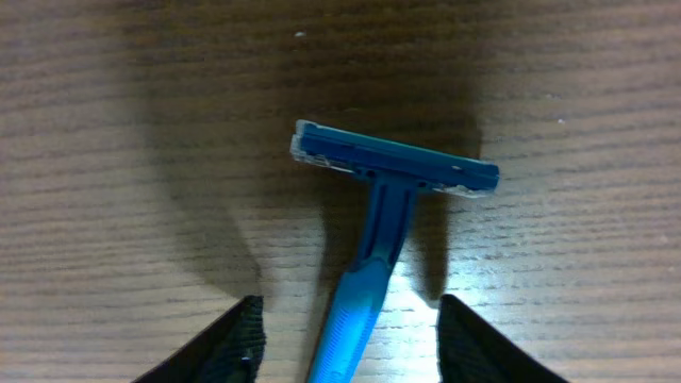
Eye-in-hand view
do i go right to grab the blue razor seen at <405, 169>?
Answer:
yes
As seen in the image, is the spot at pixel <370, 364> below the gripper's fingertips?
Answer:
yes
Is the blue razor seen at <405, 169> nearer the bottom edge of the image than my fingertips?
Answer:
no
